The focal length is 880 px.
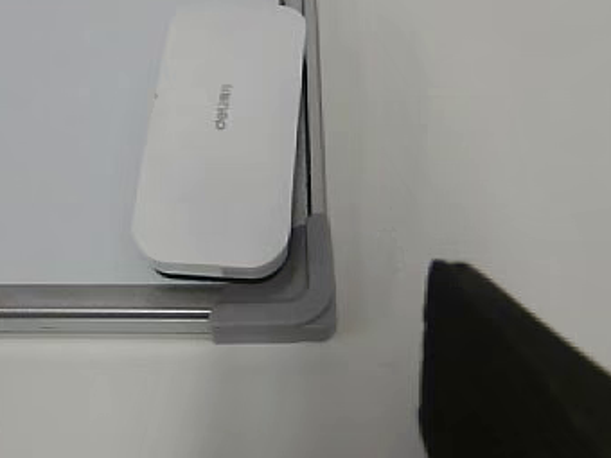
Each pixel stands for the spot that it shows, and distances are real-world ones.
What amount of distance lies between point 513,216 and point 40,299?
18.5 centimetres

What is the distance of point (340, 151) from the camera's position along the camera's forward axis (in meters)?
0.369

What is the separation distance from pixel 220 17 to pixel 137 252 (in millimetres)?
118

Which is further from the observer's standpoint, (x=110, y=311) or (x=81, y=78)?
(x=81, y=78)

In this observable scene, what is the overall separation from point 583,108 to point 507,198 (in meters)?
0.057

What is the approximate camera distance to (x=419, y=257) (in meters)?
0.346

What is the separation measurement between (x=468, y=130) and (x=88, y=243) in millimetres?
163

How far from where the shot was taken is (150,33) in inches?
15.58

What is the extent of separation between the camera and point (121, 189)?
0.354 m

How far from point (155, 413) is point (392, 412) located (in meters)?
0.083

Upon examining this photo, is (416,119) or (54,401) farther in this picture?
(416,119)

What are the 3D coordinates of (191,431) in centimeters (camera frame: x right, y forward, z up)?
(-4.0, 31.4, -7.0)

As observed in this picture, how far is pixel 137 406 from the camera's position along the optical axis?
31.7cm

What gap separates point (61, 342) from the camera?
32.9 centimetres

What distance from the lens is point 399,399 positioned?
1.052ft

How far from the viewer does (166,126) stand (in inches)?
13.97

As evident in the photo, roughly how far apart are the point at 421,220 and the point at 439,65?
0.261 ft

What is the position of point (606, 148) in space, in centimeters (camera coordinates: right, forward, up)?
(12.0, 37.1, 3.3)

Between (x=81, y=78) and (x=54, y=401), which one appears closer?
(x=54, y=401)

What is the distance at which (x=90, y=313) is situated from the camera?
1.072 feet

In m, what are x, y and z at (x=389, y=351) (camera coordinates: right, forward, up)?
(0.029, 0.328, -0.043)
